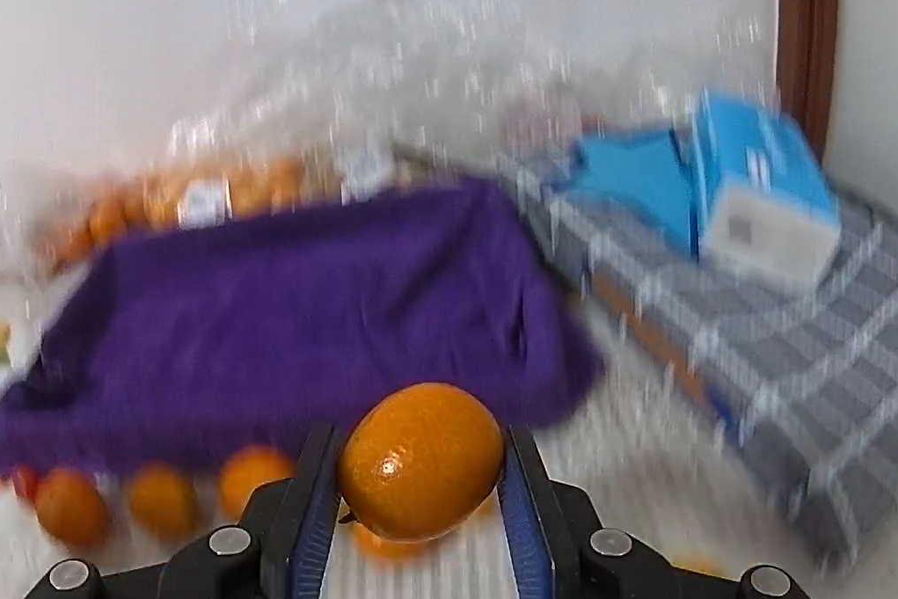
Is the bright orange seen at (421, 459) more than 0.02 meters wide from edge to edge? Yep
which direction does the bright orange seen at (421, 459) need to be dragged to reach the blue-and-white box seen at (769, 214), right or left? Right
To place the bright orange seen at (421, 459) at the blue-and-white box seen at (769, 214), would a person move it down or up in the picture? Up
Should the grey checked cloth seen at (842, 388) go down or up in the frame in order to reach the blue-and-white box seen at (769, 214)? Up
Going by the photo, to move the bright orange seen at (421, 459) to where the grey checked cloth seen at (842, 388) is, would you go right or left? Right
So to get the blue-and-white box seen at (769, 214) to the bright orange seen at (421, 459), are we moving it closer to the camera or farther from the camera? Closer
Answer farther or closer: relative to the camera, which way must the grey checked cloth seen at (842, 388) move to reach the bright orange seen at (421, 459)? Closer
